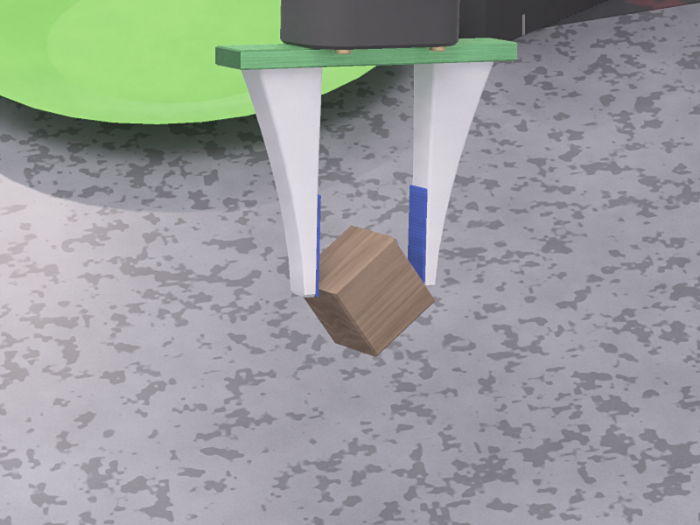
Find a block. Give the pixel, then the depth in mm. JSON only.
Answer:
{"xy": [367, 290], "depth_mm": 916}

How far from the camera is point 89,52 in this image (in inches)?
52.85

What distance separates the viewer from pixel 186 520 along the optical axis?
105.5 centimetres

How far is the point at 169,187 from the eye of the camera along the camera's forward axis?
1.25 m

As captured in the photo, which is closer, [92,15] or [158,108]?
[158,108]

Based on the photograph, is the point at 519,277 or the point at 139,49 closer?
the point at 519,277

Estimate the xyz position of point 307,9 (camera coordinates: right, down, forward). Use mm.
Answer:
(-13, -77, 896)

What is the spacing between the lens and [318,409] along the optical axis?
1.11m

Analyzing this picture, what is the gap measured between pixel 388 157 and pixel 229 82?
9.3 cm

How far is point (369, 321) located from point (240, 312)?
0.25 meters

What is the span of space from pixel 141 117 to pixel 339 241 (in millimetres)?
342

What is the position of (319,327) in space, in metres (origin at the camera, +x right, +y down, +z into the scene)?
(-0.012, 0.026, 1.156)

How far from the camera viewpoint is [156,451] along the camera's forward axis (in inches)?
42.94

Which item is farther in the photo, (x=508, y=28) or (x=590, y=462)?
(x=508, y=28)

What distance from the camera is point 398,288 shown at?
3.022ft

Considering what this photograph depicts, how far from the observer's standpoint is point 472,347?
1140 millimetres

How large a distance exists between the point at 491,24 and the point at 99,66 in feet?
0.58

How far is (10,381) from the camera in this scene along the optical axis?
1.13 meters
